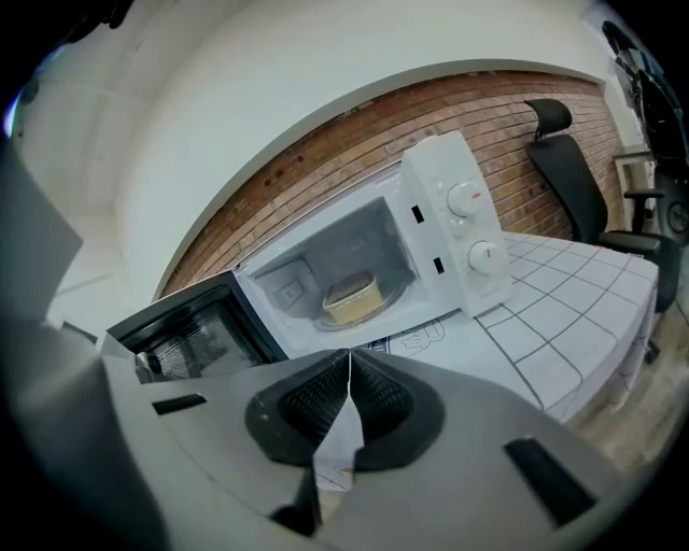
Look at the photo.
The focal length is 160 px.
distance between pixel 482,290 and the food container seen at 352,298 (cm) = 20.5
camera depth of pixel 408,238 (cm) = 21.5
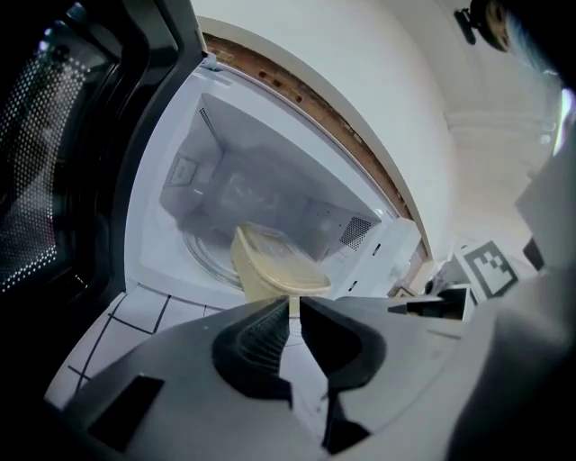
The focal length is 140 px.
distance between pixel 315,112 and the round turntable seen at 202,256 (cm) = 71.1
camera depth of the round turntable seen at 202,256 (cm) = 16.6
